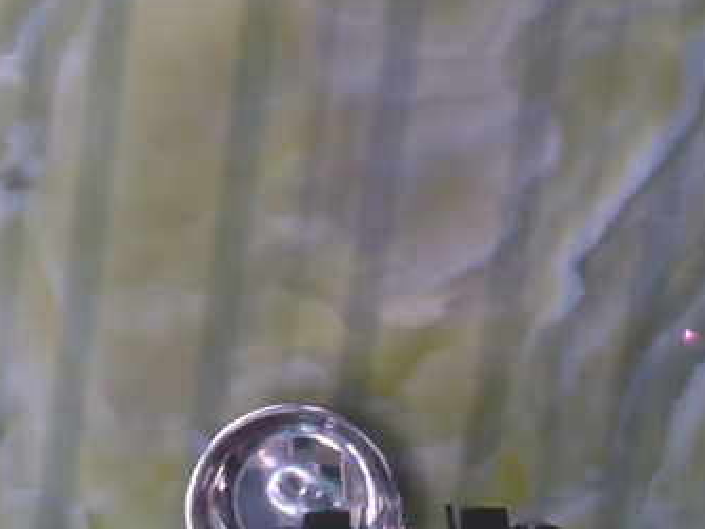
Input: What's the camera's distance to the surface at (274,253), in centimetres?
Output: 27.3
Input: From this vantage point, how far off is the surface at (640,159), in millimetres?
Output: 263
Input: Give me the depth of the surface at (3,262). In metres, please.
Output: 0.279
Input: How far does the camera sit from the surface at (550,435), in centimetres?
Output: 27.3
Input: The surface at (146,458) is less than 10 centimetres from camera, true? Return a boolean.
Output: false
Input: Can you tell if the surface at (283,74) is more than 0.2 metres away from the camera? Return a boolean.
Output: true
